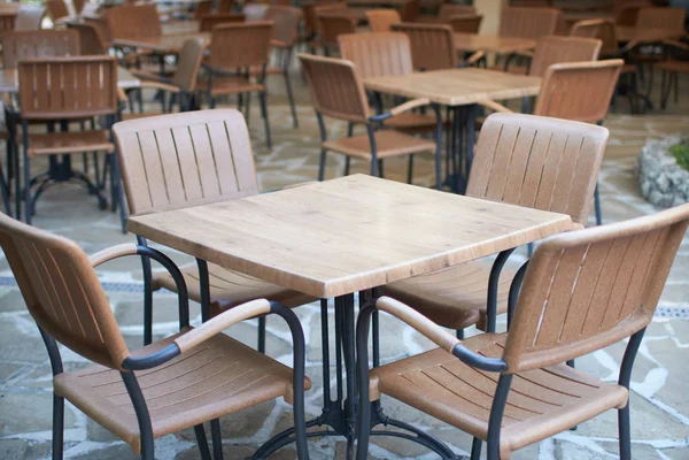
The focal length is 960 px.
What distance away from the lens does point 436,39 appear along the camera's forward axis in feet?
20.7

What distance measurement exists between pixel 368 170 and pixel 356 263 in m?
4.38

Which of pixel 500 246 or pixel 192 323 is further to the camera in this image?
pixel 192 323

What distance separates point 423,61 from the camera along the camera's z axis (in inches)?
255

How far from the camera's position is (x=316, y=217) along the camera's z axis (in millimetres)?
2502

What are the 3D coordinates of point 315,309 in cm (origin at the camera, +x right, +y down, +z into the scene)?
(-12, 33, 392)

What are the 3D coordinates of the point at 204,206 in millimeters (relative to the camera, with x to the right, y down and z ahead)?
(-383, -65, 2643)

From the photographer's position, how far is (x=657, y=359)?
3.44 m

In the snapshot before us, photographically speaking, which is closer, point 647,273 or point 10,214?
point 647,273

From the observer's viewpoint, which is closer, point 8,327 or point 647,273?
point 647,273

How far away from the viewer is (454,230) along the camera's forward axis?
2.33 m

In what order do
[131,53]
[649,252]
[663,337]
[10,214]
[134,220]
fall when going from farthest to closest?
1. [131,53]
2. [10,214]
3. [663,337]
4. [134,220]
5. [649,252]

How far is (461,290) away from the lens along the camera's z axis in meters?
2.81

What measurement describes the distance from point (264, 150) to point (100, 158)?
1170 millimetres

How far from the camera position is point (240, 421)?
119 inches

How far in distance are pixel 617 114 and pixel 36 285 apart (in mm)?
7026

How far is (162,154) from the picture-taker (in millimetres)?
3039

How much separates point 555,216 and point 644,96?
7041 millimetres

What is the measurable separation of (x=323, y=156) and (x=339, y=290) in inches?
125

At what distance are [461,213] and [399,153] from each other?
240 centimetres

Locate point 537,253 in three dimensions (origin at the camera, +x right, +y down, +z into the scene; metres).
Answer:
(0.36, 0.04, 1.81)

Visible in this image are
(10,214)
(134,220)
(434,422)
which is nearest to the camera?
(134,220)

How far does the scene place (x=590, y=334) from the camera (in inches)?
81.0
